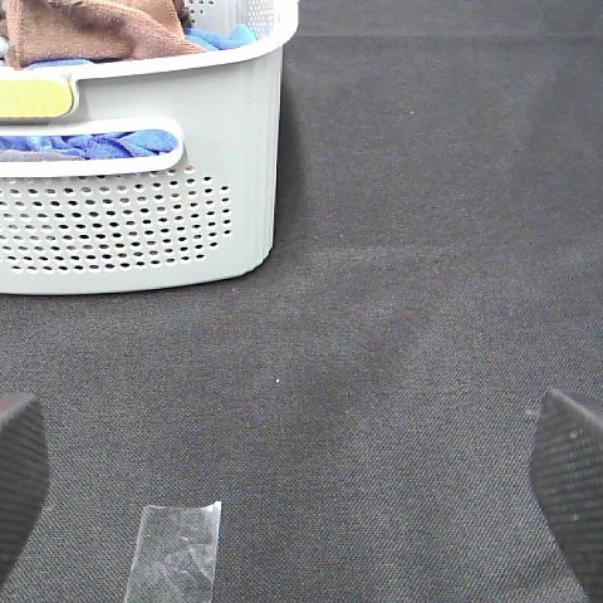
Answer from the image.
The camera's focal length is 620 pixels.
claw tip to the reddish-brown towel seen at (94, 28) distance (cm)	41.9
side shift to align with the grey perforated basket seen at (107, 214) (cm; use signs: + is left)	+10.8
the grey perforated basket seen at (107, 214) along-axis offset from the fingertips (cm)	26.6
